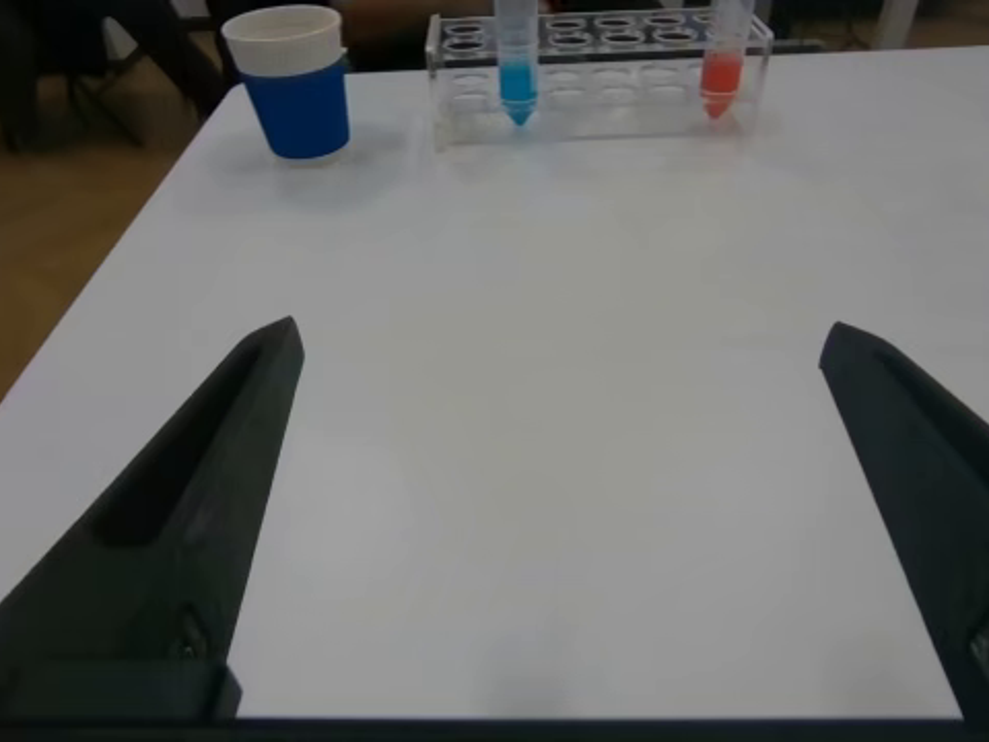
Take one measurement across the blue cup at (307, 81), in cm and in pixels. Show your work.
Actual size ~ 6.4 cm
Opposite edges: (245, 88), (343, 78)
Apparent size = sqrt((343 - 245)**2 + (88 - 78)**2) = 99 px
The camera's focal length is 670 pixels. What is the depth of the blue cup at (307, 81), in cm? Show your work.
Depth = focal length * actual size / apparent size = 670 * 6.4 / 99 = 43.3 cm
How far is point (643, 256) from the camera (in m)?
0.384
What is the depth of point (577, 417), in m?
0.295
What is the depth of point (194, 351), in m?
0.335
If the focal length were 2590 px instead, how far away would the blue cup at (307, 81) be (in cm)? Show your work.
Depth = focal length * actual size / apparent size = 2590 * 6.4 / 99 = 167.4 cm
